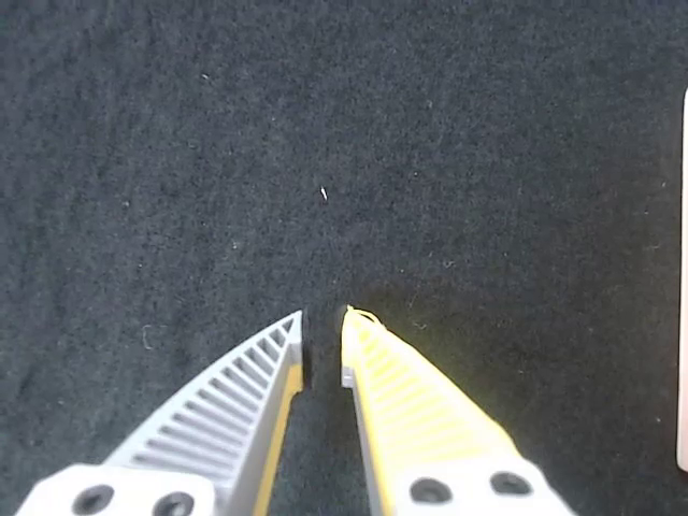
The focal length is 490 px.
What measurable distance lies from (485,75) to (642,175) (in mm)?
60

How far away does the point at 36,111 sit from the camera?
0.16 m

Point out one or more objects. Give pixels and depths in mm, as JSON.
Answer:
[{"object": "pale strip", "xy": [683, 280], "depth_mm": 153}]

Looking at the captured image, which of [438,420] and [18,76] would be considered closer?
[438,420]

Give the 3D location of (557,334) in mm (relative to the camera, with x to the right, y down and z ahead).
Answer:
(70, 26, 153)

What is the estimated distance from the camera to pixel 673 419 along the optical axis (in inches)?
5.92

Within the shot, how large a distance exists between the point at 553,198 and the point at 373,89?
6.8 cm

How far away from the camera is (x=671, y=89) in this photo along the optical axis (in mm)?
162

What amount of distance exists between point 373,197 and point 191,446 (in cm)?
9.7

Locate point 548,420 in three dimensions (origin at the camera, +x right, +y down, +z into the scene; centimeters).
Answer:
(6.6, 5.2, 15.0)

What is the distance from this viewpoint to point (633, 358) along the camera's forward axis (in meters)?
0.15

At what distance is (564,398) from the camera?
0.15 meters

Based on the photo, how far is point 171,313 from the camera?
154 millimetres

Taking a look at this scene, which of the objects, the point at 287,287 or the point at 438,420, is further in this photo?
the point at 287,287

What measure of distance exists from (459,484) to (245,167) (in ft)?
0.38

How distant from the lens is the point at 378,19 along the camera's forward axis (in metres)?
0.17

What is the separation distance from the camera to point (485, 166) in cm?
16.0
